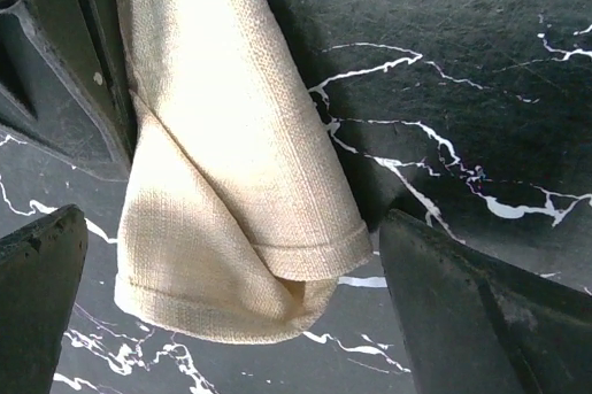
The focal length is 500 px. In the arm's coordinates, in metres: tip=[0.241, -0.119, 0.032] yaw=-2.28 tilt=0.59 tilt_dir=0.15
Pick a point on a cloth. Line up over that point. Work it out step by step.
Cloth: at (244, 231)
Going straight down, the gripper lands at: (232, 215)
Offset right in the picture ≈ 0.003 m
Offset up in the picture ≈ -0.005 m
Picture right, in the arm's axes = (cos(yaw), sin(yaw)) = (cos(-2.28), sin(-2.28)) = (-0.651, -0.759)
Picture up, in the arm's axes = (-sin(yaw), cos(yaw)) = (0.759, -0.651)
Move = offset right · picture right + offset up · picture up = 0.003 · (-0.651, -0.759) + (-0.005) · (0.759, -0.651) = (-0.006, 0.001) m
New position = tip + move = (0.241, -0.119) + (-0.006, 0.001) = (0.235, -0.118) m
Distance to move = √((-0.006)² + 0.001²) = 0.006 m
Lined up to begin with (within 0.02 m)? 0.006 < 0.02, so yes
